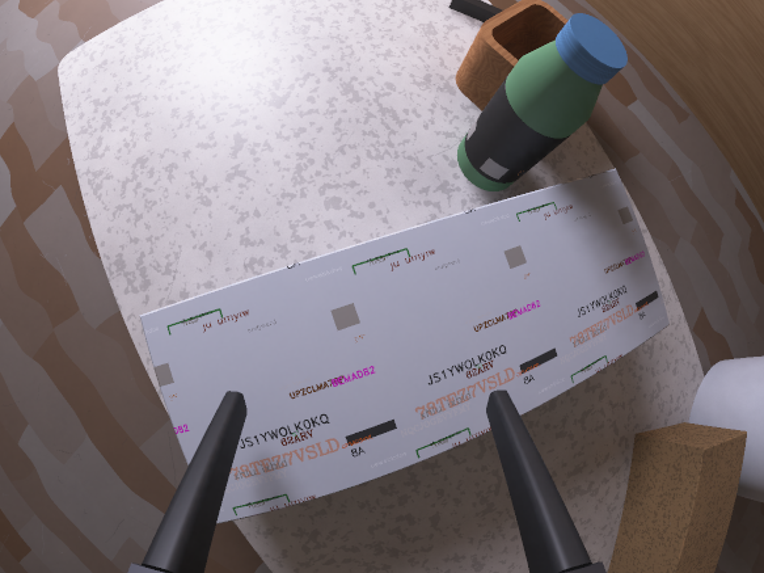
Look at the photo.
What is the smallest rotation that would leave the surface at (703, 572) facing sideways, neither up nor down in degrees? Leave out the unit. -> 90
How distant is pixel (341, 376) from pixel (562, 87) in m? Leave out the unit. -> 0.153
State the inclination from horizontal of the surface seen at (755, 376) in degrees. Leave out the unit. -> 89
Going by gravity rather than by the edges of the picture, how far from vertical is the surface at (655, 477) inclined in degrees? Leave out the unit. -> 0
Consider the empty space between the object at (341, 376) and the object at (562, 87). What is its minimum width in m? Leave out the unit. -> 0.019
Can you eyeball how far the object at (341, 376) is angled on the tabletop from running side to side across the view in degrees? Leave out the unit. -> 20
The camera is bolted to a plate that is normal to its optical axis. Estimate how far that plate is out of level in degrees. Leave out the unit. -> 12
